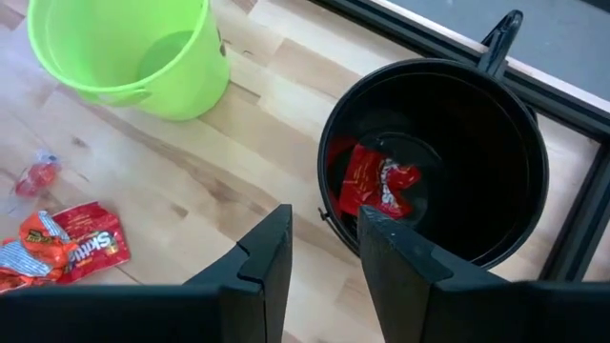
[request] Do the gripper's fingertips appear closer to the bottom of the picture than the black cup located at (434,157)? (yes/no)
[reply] yes
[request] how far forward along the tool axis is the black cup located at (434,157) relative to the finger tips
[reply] around 19.8 cm
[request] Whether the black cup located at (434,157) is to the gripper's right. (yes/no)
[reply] yes
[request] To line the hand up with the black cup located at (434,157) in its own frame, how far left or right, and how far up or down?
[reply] 12.0 cm right, then 4.2 cm down
